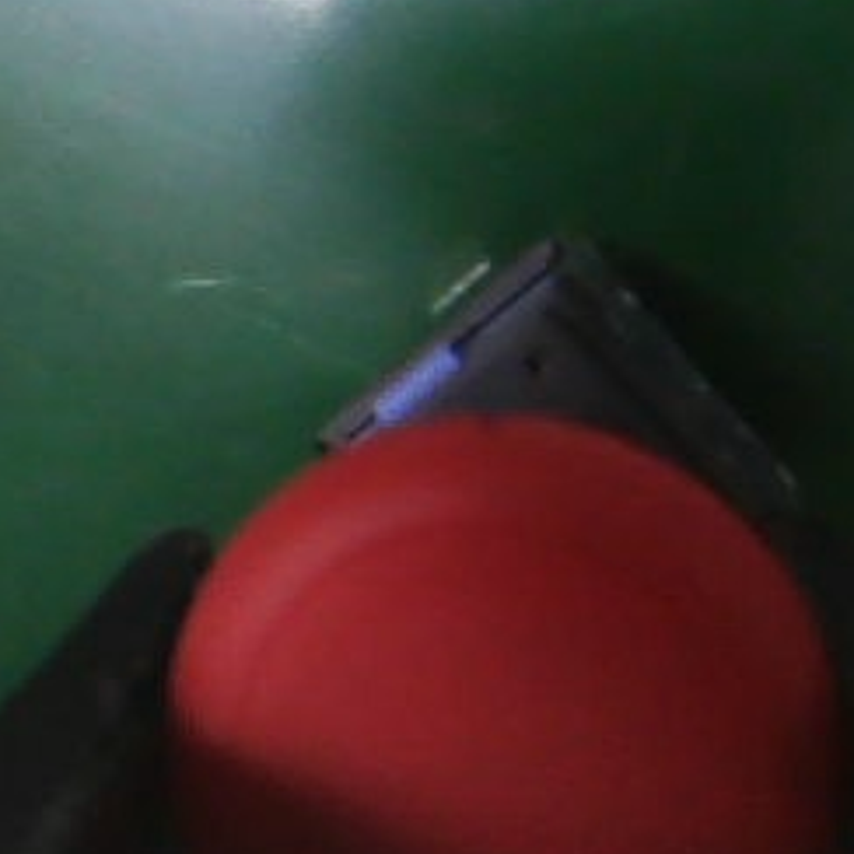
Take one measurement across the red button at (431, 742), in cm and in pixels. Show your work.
Physical size ≈ 3.5 cm
Opposite edges: (176, 742), (838, 742)
Size in the image = 838 − 176 = 662 px
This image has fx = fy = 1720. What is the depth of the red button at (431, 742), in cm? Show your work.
Depth = focal length × physical size / size in the image = 1720 × 3.5 / 662 = 9.1 cm
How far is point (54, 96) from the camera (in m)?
0.170
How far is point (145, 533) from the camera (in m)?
0.174
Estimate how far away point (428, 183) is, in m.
0.170
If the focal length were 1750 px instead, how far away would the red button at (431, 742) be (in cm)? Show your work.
Depth = focal length × physical size / size in the image = 1750 × 3.5 / 662 = 9.3 cm
